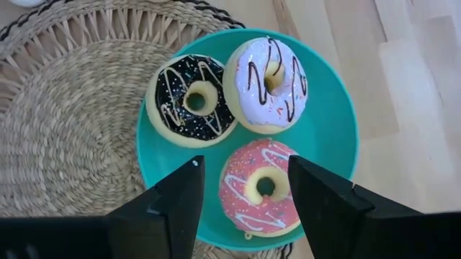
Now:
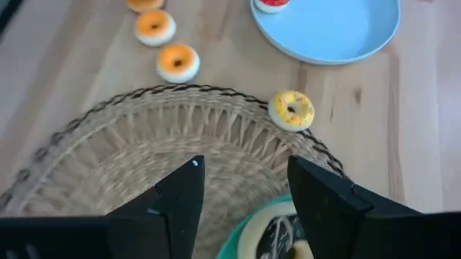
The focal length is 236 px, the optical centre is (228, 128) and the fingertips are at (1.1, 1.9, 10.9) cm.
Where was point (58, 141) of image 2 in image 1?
out of view
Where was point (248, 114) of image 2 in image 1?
[122, 4]
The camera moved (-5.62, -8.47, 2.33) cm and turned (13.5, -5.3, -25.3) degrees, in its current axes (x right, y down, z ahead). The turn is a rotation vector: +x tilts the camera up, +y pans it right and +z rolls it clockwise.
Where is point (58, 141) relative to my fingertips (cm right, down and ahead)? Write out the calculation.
In image 1: out of view, so can't triangulate
Estimated depth ≈ 24.8 cm
Right of the camera ≈ -18.1 cm
Down from the camera ≈ 1.3 cm
Offset = (right, down, depth) − fingertips = (-18.1, 1.3, 24.8) − (1.1, 1.9, 10.9) = (-19.2, -0.6, 13.9) cm
Would the fingertips close on that exact spot? no
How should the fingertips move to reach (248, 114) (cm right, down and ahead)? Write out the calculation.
In image 1: (122, 4)
Lens distortion: small
Without the rotation = (122, 4) rotated by (-13.5, 5.3, 25.3) degrees = (199, 45)
Parallax in y = 45 − 114 = -69 px
Pixels from centre = 45 − 128 = -83 px
Depth = (focal length × move down − pixels from centre × move ahead) / parallax = (236 × (-8.47) − (-83) × 2.33) / (-69) = (-1998.92 − (-193.39)) / (-69) = -1805.53 / (-69) = 26.2 cm
Right of the camera = (x − centre x) × depth / focal length = (248 − 228) × 26.2 / 236 = 2.2 cm
Down from the camera = (y − centre y) × depth / focal length = (114 − 128) × 26.2 / 236 = -1.6 cm
Offset = (right, down, depth) − fingertips = (2.2, -1.6, 26.2) − (1.1, 1.9, 10.9) = (1.1, -3.5, 15.3) cm
Would the fingertips close on that exact spot? no
